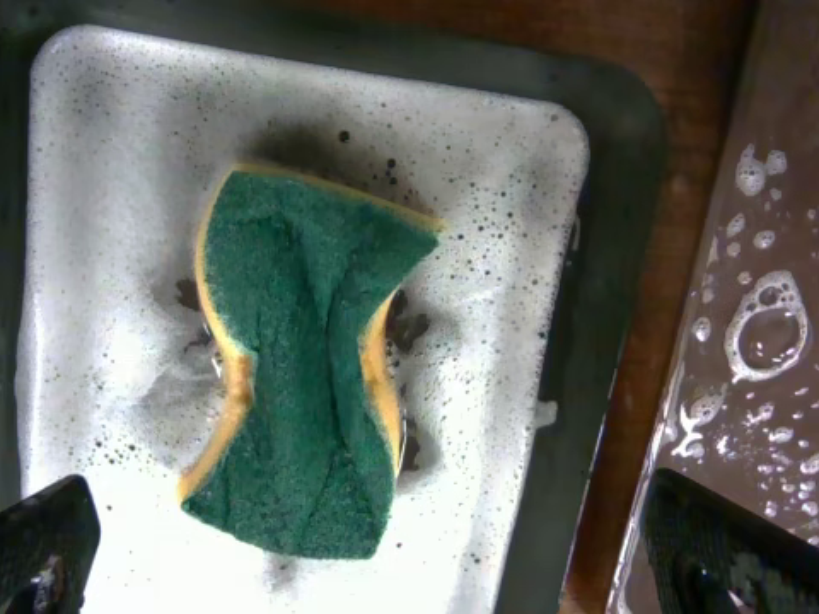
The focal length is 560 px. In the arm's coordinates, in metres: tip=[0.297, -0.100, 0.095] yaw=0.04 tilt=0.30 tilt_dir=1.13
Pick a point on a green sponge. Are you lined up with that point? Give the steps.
Green sponge: pixel (309, 367)
Spot straight below the gripper: (339, 377)
Gap right in the image ≈ -0.008 m
Gap up in the image ≈ 0.004 m
Image right, in the arm's axes = (cos(yaw), sin(yaw)) = (cos(0.04), sin(0.04)) = (0.999, 0.040)
Image up, in the arm's axes = (-sin(yaw), cos(yaw)) = (-0.040, 0.999)
Move = gap right × image right + gap up × image up = -0.008 × (0.999, 0.040) + 0.004 × (-0.040, 0.999) = (-0.008, 0.004) m
Target = tip + move = (0.297, -0.100) + (-0.008, 0.004) = (0.289, -0.096) m
Length of the move = √((-0.008)² + 0.004²) = 0.009 m
Lined up (within 0.02 m)? 0.009 < 0.02, so yes
